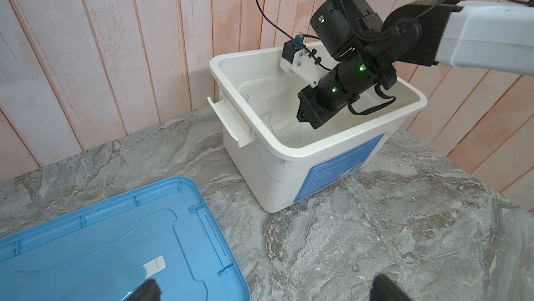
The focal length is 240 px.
Input: Teleop check: in the wrist view, should I jog up or down to line up with the blue lid, and how far?
a: down by 19 cm
b: up by 19 cm
Output: a
Input: side-to-side offset of the blue lid from fingertips
a: left by 29 cm
b: right by 29 cm
Output: a
Input: How far apart are the fingertips and the white bin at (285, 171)?
a: 32 cm
b: 22 cm
Output: b
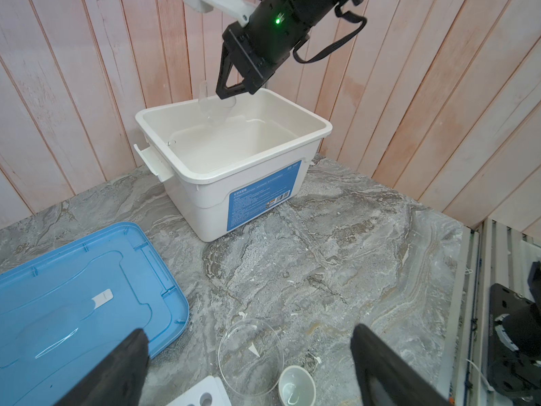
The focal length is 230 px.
Input: side-to-side offset of the blue lid from fingertips
a: right by 31 cm
b: left by 31 cm
Output: b
Input: How far apart are the fingertips and the white bin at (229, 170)?
a: 13 cm
b: 6 cm
c: 26 cm
Output: c
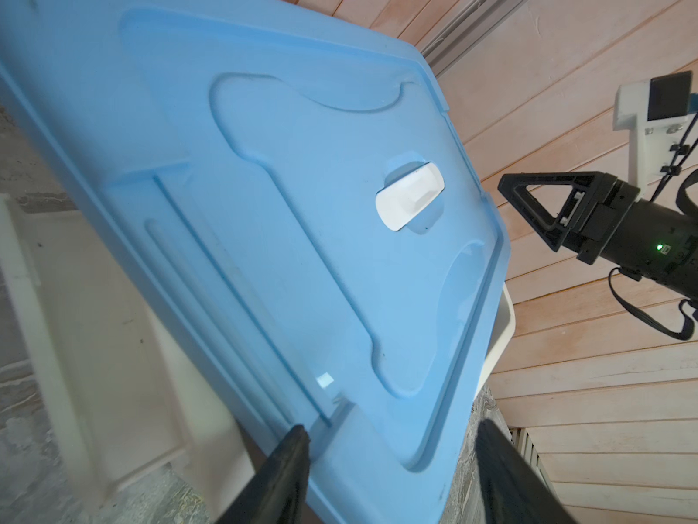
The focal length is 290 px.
Input: How far apart are the fingertips and the white latch at (408, 195)?
a: 7 cm
b: 14 cm
c: 4 cm
d: 29 cm
Output: b
